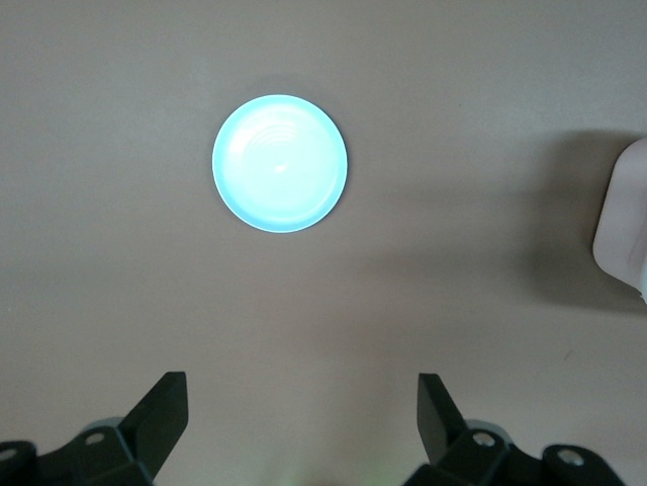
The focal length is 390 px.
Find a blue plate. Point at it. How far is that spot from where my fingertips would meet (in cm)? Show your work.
Where the fingertips would meet: at (302, 395), depth ≈ 16.4 cm
Blue plate: at (279, 151), depth ≈ 54.7 cm
Forward = object depth − fingertip depth = 54.7 − 16.4 = 38.3 cm
Right of the fingertips ≈ -5.6 cm
Down from the fingertips ≈ -19.6 cm
Distance = √(forward² + right² + down²) = √(38.3² + (-5.6)² + (-19.6)²) = 43.4 cm
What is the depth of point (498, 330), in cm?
60.3
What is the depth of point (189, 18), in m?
0.516
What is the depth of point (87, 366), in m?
0.633
